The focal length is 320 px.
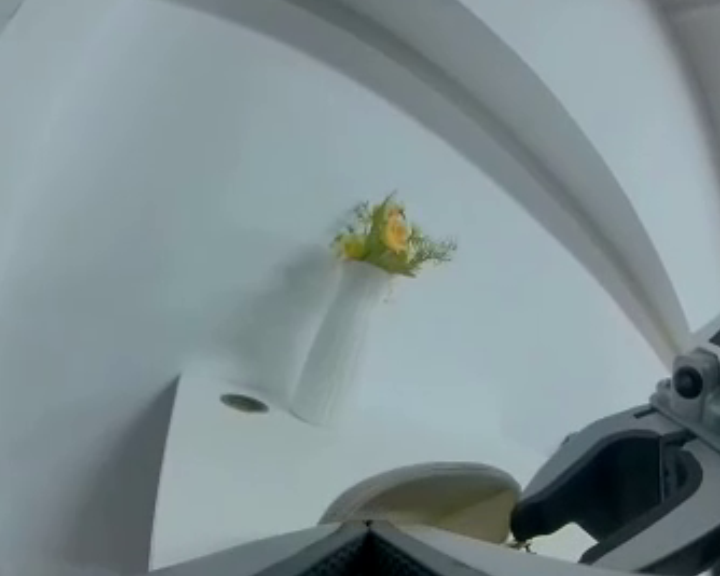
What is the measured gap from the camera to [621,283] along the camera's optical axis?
3.676 ft

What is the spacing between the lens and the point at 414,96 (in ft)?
2.103

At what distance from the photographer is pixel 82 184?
0.392 m

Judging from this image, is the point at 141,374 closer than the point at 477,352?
Yes

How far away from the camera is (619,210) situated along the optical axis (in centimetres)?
84.8

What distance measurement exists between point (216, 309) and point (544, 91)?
2.502 feet

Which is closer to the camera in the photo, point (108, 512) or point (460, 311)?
point (108, 512)

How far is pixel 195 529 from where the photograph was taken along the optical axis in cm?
15.0

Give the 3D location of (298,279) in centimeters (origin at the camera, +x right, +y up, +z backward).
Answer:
(-10.2, 1.6, -54.0)

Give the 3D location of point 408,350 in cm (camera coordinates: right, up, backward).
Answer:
(9.9, -12.5, -64.4)

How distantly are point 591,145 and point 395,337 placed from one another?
0.666 m

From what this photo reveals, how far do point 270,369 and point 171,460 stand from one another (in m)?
0.303

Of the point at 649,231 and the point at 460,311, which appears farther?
the point at 649,231

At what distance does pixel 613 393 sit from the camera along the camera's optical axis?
1.169m

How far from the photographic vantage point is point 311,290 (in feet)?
1.806

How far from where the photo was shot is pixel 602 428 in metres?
0.153

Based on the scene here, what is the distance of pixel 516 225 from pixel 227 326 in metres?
0.705

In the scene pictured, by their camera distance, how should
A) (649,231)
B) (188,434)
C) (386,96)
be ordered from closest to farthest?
(188,434) < (386,96) < (649,231)

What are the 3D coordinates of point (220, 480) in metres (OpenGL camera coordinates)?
(-0.112, -0.148, -0.215)

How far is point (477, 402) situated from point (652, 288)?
45.51 inches

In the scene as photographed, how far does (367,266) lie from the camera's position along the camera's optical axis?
458mm

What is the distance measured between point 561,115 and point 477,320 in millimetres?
509

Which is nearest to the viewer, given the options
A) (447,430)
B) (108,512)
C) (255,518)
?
(255,518)
